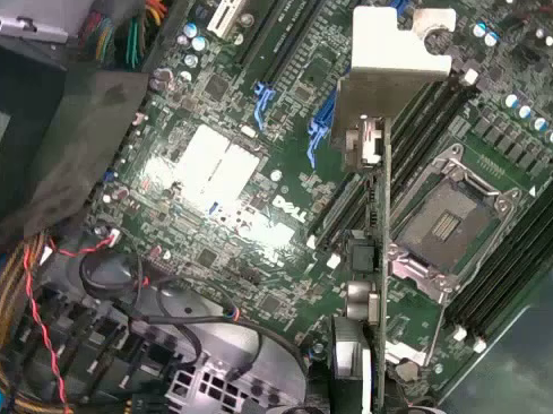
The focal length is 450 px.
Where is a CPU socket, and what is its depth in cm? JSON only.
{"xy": [439, 230], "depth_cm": 34.2}
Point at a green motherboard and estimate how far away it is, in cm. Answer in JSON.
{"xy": [208, 167], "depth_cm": 33.4}
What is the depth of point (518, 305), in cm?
35.0
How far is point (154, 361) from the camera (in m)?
0.326
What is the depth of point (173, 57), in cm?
31.8
